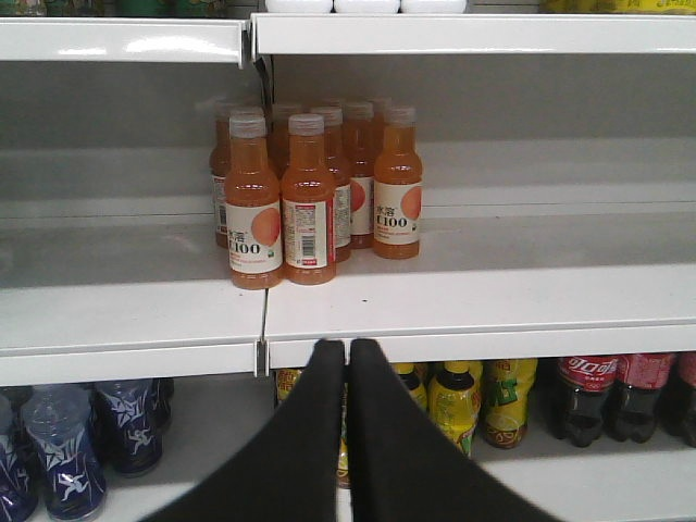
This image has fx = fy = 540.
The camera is 30.4 cm above the shelf.
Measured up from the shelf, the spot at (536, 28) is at 29.2 cm.
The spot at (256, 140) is 17.6 cm above the shelf.
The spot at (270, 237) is 6.4 cm above the shelf.
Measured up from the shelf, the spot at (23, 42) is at 28.0 cm.
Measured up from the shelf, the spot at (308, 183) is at 12.6 cm.
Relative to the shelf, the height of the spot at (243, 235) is 7.0 cm.
